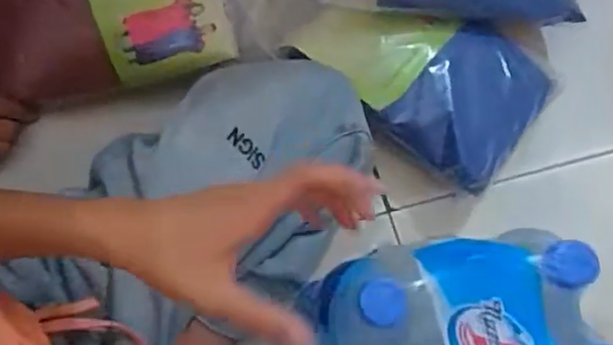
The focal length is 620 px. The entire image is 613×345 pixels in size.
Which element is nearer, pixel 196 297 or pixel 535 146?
pixel 196 297

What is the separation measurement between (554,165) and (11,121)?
0.562 m

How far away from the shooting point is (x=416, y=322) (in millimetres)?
390

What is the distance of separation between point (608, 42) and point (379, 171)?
31.6cm

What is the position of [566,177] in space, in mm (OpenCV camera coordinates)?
(265, 4, 667)

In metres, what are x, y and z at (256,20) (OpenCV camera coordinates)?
(-0.052, -0.158, 0.629)

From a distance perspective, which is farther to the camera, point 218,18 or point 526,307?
point 218,18

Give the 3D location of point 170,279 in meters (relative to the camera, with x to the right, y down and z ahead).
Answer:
(-0.072, 0.056, 0.322)

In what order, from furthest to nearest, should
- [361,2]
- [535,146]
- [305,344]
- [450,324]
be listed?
[535,146] → [361,2] → [450,324] → [305,344]

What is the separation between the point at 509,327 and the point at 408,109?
9.99 inches

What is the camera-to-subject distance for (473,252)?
16.28 inches

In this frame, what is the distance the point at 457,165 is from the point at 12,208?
15.94 inches

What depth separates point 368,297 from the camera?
39.4 cm

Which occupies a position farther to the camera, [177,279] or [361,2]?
[361,2]

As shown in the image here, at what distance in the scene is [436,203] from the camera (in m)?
0.642

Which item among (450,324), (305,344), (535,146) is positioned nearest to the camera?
(305,344)

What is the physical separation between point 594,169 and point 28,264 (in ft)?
1.826

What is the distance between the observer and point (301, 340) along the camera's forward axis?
0.311m

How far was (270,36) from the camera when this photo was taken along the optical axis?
622mm

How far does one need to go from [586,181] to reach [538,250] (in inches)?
11.46

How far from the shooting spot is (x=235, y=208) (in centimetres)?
32.5

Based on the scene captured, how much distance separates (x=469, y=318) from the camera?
39.2 centimetres

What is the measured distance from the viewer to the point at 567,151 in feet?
2.213
